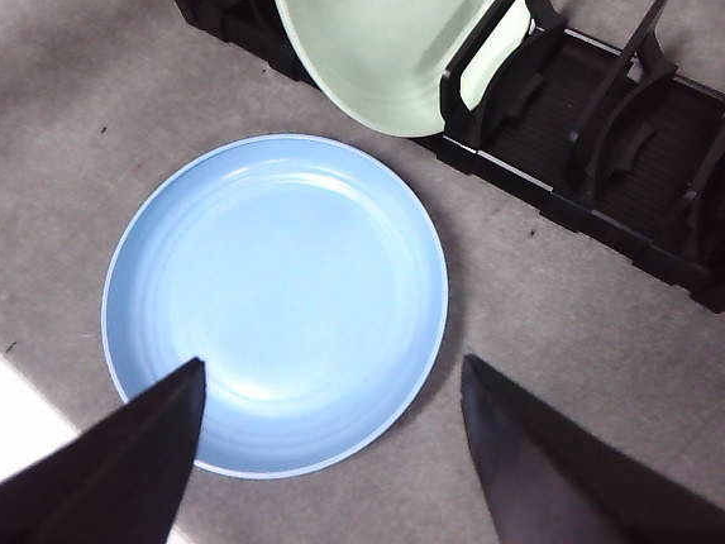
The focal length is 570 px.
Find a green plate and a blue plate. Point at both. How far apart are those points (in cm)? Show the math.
Green plate: pixel (386, 25), depth ≈ 33.4 cm
Blue plate: pixel (276, 296), depth ≈ 34.2 cm
Gap across the image ≈ 17.2 cm
Depth gap = 34.2 - 33.4 = 0.8 cm
Straight-line distance = sqrt(gap across the image^2 + depth gap^2) = sqrt(17.2^2 + 0.8^2) = 17.2 cm
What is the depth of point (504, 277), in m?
0.33
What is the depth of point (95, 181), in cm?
39.6
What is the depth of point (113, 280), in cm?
33.9
